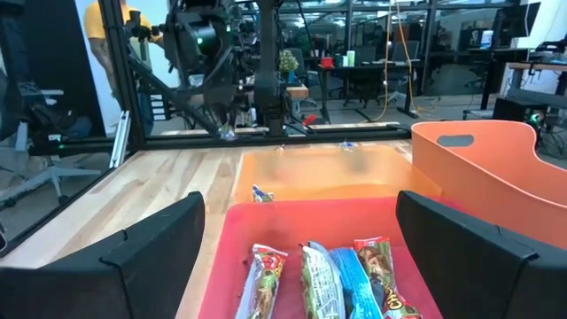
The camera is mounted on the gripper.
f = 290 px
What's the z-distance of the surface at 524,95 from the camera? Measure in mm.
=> 3191
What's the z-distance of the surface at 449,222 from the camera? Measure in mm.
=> 80
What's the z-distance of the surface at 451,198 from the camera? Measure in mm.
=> 327
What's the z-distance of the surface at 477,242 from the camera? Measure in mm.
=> 70
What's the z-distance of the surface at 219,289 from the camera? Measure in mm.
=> 246
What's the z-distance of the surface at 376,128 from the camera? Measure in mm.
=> 803
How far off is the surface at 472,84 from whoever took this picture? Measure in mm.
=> 4037
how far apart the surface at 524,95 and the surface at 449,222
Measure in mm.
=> 4149
